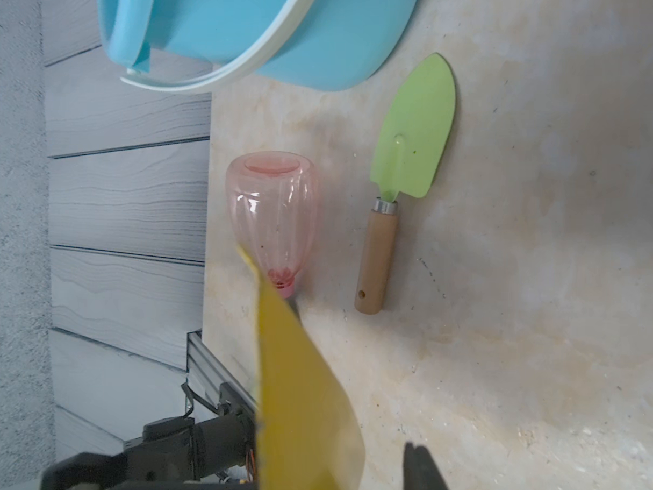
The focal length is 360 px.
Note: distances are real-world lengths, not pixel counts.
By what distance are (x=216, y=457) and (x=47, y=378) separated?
383mm

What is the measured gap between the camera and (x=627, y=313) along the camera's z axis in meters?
0.153

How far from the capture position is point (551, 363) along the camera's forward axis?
0.182m

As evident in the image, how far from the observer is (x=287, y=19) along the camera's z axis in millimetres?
201

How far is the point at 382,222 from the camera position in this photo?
263mm

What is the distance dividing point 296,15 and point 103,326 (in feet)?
2.084

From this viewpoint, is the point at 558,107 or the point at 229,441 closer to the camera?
the point at 558,107

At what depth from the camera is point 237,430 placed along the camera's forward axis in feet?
1.526

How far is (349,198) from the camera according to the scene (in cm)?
32.7

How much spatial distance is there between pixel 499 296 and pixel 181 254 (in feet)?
1.977

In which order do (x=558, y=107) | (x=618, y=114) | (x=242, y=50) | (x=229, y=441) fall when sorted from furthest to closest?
(x=229, y=441), (x=242, y=50), (x=558, y=107), (x=618, y=114)

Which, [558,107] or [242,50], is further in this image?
[242,50]

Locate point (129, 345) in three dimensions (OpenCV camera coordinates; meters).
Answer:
(-0.341, 0.166, 0.688)

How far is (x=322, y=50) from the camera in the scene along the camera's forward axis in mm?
244

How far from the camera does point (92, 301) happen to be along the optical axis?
654mm

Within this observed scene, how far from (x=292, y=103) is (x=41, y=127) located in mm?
418

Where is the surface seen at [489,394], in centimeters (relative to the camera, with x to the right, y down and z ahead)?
(10.2, 8.7, 21.3)

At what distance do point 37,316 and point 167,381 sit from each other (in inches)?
8.84

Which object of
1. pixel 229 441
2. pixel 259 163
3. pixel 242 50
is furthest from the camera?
pixel 229 441

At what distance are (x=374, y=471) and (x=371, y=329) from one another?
0.110 meters

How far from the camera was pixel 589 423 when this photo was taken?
0.546ft

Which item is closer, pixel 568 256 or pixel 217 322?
pixel 568 256

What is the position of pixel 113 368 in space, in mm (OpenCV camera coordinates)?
(-366, 202, 687)
